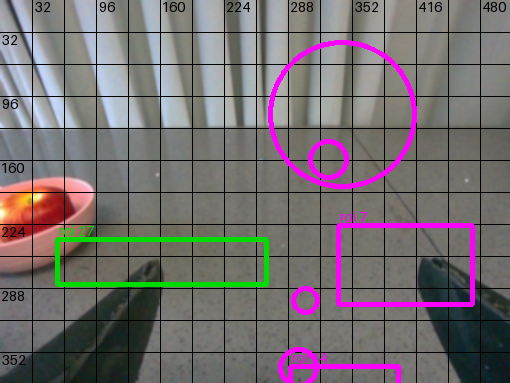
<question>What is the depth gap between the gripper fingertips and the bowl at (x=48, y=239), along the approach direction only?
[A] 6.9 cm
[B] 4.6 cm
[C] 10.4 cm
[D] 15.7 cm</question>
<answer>[D]</answer>
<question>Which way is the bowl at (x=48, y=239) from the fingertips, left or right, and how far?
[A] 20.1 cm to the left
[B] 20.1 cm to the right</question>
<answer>[A]</answer>
